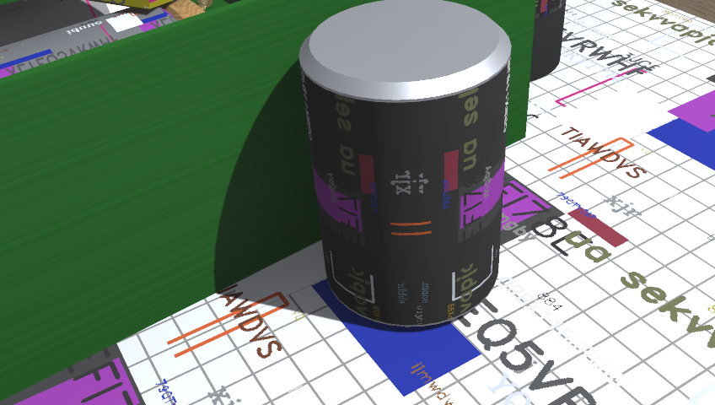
> I want to know how far the spot at <353, 8> is from the can located at <408, 155>.
~7.0 cm
> Looking at this photo, what's the depth of the can located at <408, 155>?
~25.1 cm
> The spot at <353, 8> is it farther from camera than the spot at <503, 10>?
nope
> If you measured straight from the spot at <274, 149> to the spot at <545, 243> with a ruler, what would you get?
~12.7 cm
